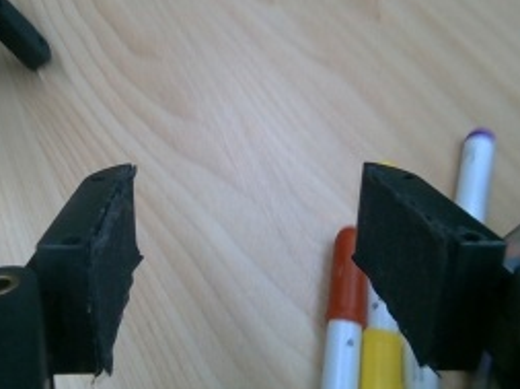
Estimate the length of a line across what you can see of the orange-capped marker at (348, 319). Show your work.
True size ≈ 1.6 cm
Edges: (327, 318), (363, 321)
Size in pixels = √((363 - 327)² + (321 - 318)²) = 36 px
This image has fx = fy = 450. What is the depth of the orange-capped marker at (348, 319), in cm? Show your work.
Distance = focal length · true size / size in pixels = 450 · 1.6 / 36 = 20.0 cm
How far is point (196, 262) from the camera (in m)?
0.212
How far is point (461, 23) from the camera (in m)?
0.321
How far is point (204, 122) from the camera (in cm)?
25.4
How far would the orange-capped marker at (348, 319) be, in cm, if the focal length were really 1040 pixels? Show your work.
Distance = focal length · true size / size in pixels = 1040 · 1.6 / 36 = 46.2 cm
